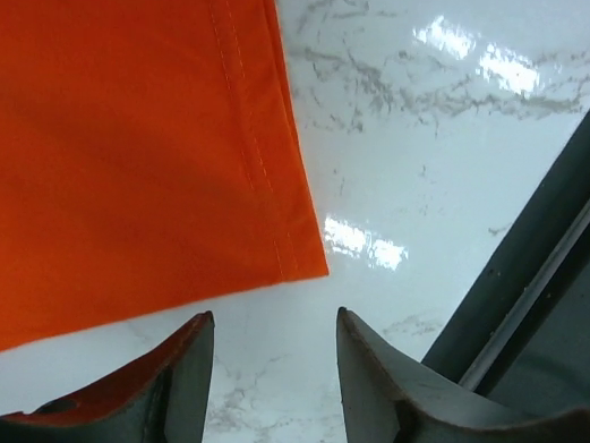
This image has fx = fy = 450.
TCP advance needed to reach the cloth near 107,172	4.9 cm
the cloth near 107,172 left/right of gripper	left
